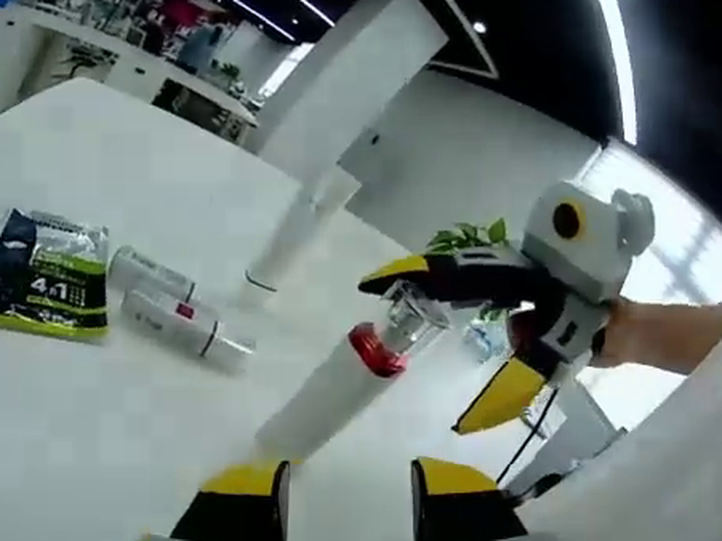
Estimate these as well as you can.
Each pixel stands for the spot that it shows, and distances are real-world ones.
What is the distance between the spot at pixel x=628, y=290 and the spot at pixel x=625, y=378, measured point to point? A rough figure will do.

~62 centimeters

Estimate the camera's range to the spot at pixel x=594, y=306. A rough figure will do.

~18 centimeters

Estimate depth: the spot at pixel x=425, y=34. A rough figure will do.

~248 centimeters

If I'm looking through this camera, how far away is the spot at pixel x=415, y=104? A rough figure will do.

~351 centimeters

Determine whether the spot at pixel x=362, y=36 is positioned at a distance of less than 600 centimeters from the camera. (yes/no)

yes

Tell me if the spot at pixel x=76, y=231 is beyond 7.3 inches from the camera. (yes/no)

yes

